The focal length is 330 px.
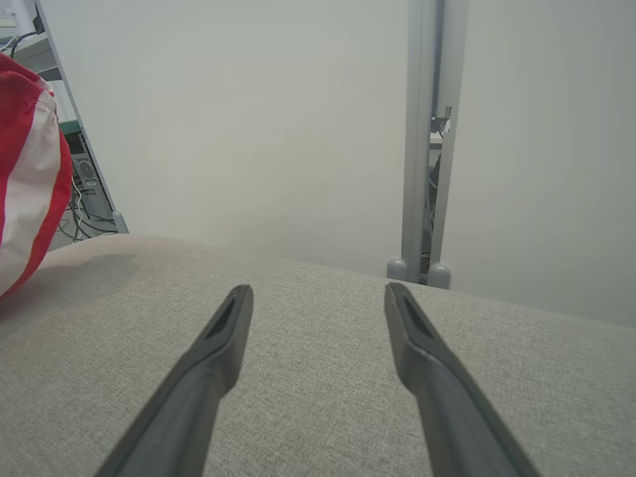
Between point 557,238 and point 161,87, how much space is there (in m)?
0.814

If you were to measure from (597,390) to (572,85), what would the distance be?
1.245ft

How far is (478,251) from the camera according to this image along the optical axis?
54.4cm

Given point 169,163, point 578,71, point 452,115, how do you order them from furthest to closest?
point 169,163, point 452,115, point 578,71

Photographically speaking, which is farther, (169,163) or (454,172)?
(169,163)

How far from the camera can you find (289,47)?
22.11 inches

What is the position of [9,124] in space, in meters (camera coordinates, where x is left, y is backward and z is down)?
(0.288, -0.301, -0.107)

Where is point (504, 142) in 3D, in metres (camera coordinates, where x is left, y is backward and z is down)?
(-0.260, -0.467, -0.134)

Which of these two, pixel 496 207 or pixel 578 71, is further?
pixel 496 207

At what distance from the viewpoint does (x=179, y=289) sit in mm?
331

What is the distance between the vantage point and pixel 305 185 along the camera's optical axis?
655mm

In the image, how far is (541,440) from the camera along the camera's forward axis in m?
0.159

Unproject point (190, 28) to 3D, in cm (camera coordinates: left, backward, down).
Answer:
(24.2, -64.2, -39.9)

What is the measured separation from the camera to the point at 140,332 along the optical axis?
267 mm

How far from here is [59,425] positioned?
7.38 inches

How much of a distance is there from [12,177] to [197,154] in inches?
18.99

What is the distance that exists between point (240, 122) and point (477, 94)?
0.429 m

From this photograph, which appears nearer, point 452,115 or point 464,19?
point 464,19

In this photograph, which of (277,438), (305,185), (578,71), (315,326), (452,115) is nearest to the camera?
(277,438)

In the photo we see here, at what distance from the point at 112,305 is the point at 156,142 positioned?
24.95 inches

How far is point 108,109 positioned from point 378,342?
0.963 meters

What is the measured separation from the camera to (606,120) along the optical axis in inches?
15.73

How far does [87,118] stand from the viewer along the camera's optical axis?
93.8 cm
